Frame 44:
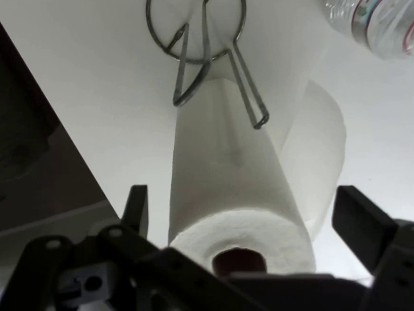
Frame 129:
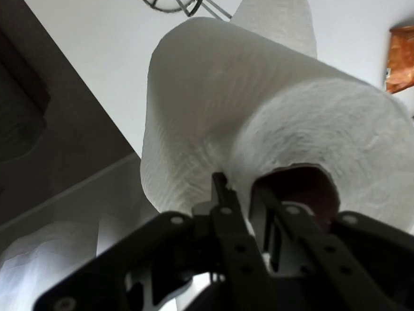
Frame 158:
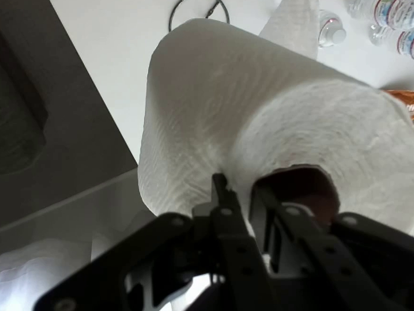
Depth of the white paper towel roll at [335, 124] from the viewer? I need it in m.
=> About 0.162m from the camera.
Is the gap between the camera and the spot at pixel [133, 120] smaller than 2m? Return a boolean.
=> true
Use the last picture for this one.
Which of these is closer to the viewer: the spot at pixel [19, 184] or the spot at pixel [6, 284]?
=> The spot at pixel [6, 284] is closer.
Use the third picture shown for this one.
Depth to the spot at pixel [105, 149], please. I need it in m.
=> Looks like 1.652m.
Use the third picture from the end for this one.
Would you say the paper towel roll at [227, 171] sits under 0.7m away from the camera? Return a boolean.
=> true
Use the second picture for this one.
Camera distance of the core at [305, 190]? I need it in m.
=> Its depth is about 0.170m.
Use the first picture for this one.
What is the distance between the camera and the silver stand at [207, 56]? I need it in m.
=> Depth: 0.465m.
